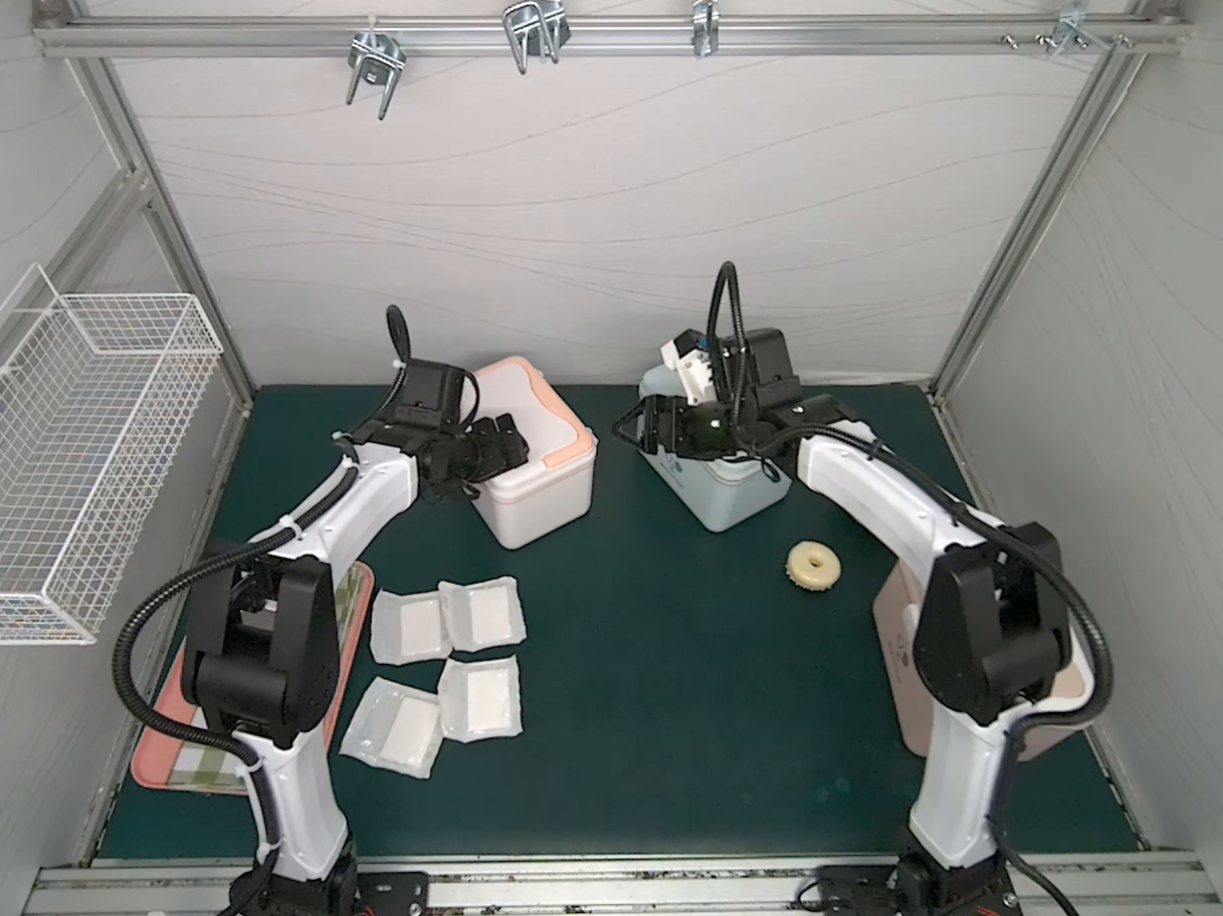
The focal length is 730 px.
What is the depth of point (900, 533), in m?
0.583
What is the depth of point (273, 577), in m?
0.533
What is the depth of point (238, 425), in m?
1.244
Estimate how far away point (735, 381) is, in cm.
75.5
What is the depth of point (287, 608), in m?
0.502
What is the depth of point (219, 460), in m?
1.202
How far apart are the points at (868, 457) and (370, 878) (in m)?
0.653
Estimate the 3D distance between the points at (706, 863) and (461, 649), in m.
0.371
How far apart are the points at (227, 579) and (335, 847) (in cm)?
29.9
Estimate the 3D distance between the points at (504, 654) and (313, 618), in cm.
45.9
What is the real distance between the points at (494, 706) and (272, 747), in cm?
39.9
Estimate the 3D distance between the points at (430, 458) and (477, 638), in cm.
33.8
